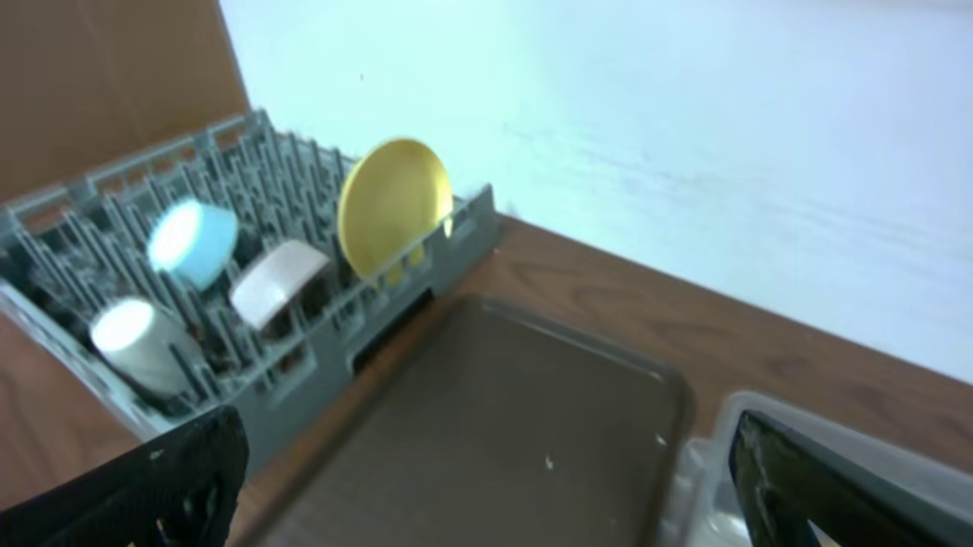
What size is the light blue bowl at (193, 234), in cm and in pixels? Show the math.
True span ≈ 9.2 cm
Edge pixels: (176, 276), (209, 205)
Span in the image = √((209 − 176)² + (276 − 205)²) = 78 px
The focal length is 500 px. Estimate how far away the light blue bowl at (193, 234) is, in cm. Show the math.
Distance from the camera = focal length × true span ÷ span in the image = 500 × 9.2 ÷ 78 = 59.0 cm
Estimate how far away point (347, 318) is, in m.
0.519
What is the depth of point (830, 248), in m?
0.544
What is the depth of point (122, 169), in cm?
71.8
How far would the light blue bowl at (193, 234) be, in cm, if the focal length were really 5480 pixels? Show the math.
Distance from the camera = focal length × true span ÷ span in the image = 5480 × 9.2 ÷ 78 = 646.4 cm
